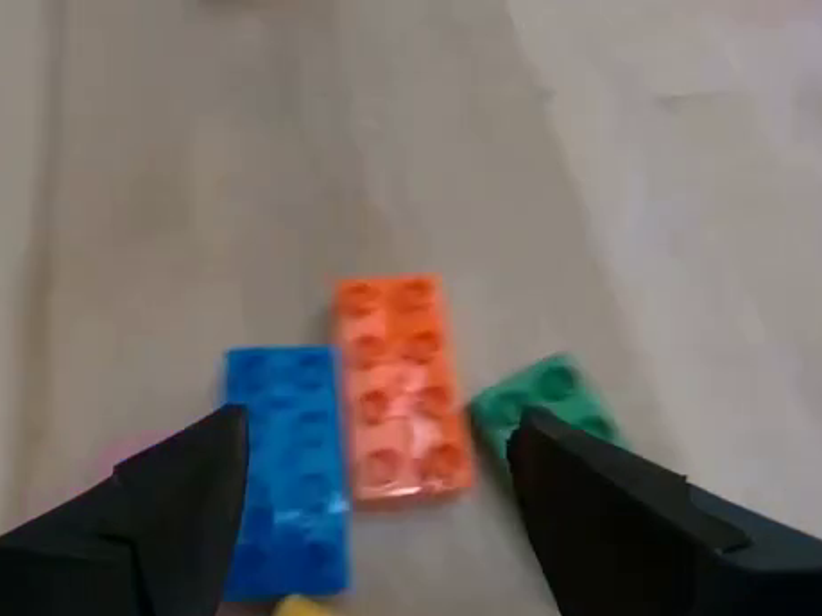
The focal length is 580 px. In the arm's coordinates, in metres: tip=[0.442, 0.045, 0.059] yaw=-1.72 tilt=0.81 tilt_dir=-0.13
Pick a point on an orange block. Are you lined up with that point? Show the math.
Orange block: at (409, 439)
Going straight down, the gripper lands at: (372, 474)
Offset right in the image ≈ 0.010 m
Offset up in the image ≈ 0.009 m
Image right, in the arm's axes = (cos(yaw), sin(yaw)) = (cos(-1.72), sin(-1.72)) = (-0.149, -0.989)
Image up, in the arm's axes = (-sin(yaw), cos(yaw)) = (0.989, -0.149)
Move = offset right × image right + offset up × image up = 0.010 × (-0.149, -0.989) + 0.009 × (0.989, -0.149) = (0.007, -0.011) m
Target = tip + move = (0.442, 0.045) + (0.007, -0.011) = (0.449, 0.034) m
Length of the move = √(0.007² + (-0.011)²) = 0.013 m
Lined up (within 0.02 m)? 0.013 < 0.02, so yes
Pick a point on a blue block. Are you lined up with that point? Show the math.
Blue block: at (289, 557)
Going straight down, the gripper lands at: (372, 474)
Offset right in the image ≈ -0.021 m
Offset up in the image ≈ -0.020 m
Image right, in the arm's axes = (cos(yaw), sin(yaw)) = (cos(-1.72), sin(-1.72)) = (-0.149, -0.989)
Image up, in the arm's axes = (-sin(yaw), cos(yaw)) = (0.989, -0.149)
Move = offset right × image right + offset up × image up = -0.021 × (-0.149, -0.989) + (-0.020) × (0.989, -0.149) = (-0.017, 0.024) m
Target = tip + move = (0.442, 0.045) + (-0.017, 0.024) = (0.425, 0.069) m
Length of the move = √((-0.017)² + 0.024²) = 0.029 m
Lined up (within 0.02 m)? 0.029 ≥ 0.02, so no
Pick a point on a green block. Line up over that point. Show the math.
Green block: at (548, 385)
Going straight down, the gripper lands at: (372, 474)
Offset right in the image ≈ 0.050 m
Offset up in the image ≈ 0.024 m
Image right, in the arm's axes = (cos(yaw), sin(yaw)) = (cos(-1.72), sin(-1.72)) = (-0.149, -0.989)
Image up, in the arm's axes = (-sin(yaw), cos(yaw)) = (0.989, -0.149)
Move = offset right × image right + offset up × image up = 0.050 × (-0.149, -0.989) + 0.024 × (0.989, -0.149) = (0.016, -0.053) m
Target = tip + move = (0.442, 0.045) + (0.016, -0.053) = (0.458, -0.008) m
Length of the move = √(0.016² + (-0.053)²) = 0.055 m
Already lined up (within 0.02 m)? 0.055 ≥ 0.02, so no
